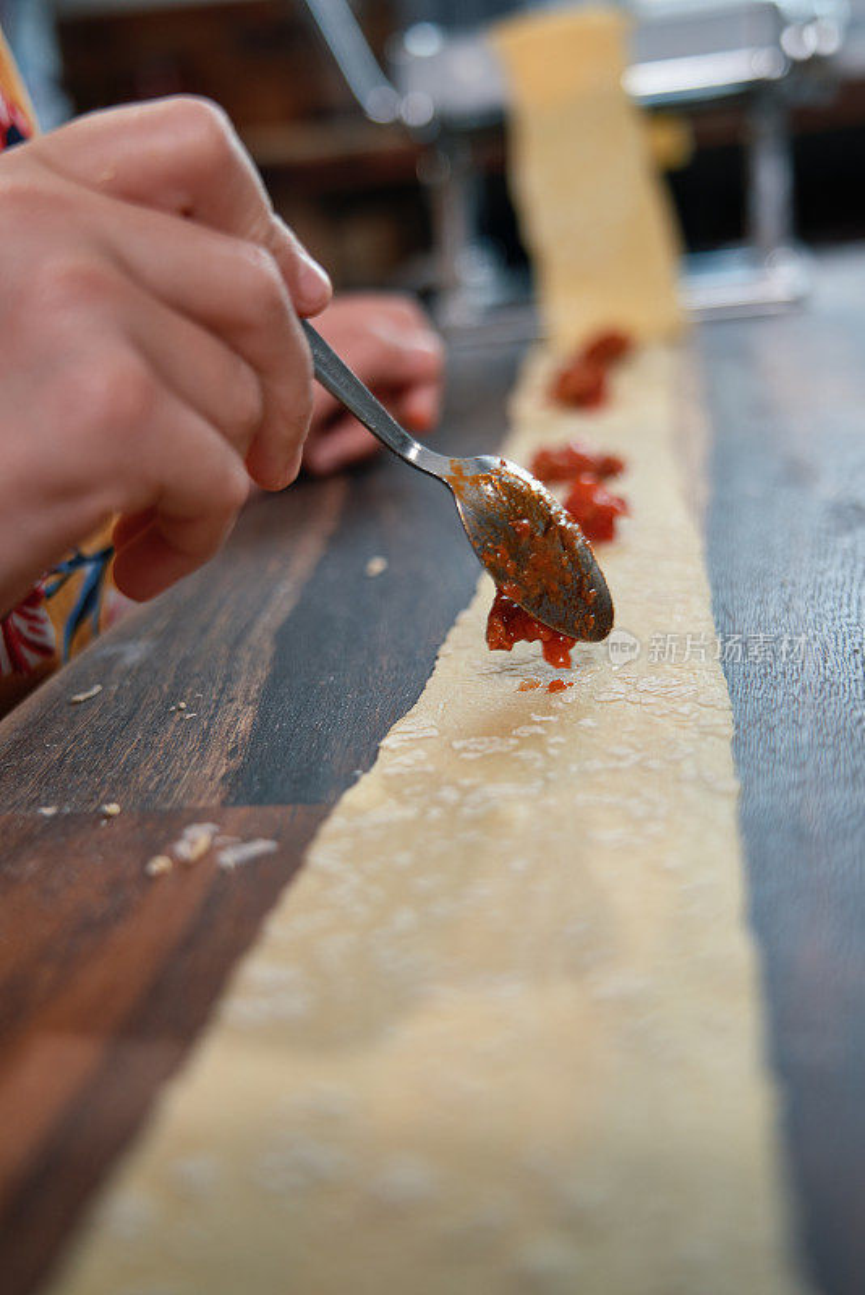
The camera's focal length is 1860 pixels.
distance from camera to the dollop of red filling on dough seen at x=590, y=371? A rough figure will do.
The depth is 63 cm.

